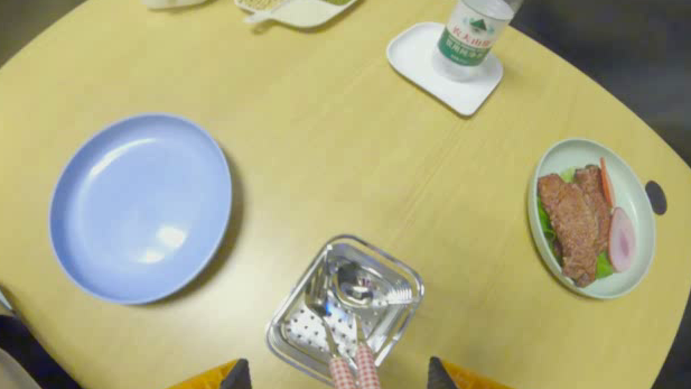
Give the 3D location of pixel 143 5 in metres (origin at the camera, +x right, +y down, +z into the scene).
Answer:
(-0.330, -0.368, 0.459)

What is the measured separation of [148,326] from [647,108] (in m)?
0.821

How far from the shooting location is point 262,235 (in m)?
0.339

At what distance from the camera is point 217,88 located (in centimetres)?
39.9

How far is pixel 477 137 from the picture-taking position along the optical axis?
1.302 feet

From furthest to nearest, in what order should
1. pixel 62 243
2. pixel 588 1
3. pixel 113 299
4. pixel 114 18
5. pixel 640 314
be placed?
pixel 114 18 > pixel 588 1 > pixel 640 314 > pixel 62 243 > pixel 113 299

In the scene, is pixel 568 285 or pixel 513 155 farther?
pixel 513 155

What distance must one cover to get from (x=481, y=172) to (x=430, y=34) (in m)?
0.235

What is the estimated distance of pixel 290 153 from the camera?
37.3 centimetres

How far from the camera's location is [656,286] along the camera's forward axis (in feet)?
1.123

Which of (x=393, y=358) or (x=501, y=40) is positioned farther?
(x=501, y=40)

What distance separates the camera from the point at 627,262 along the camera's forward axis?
33.8cm

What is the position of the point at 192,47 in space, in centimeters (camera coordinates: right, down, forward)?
(-20.3, -22.8, 42.3)

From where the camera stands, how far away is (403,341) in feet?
1.014

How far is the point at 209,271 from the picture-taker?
0.322m

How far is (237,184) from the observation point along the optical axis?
35.7 centimetres

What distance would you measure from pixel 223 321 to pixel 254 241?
9.1 cm

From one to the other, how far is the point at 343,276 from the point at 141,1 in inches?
23.32

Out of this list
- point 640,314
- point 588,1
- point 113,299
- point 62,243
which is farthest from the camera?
point 588,1

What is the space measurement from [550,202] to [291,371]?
321 millimetres

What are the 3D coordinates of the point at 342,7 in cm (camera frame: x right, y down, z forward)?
(-0.6, -29.6, 44.3)

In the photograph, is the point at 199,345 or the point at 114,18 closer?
the point at 199,345

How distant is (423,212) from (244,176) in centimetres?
18.4
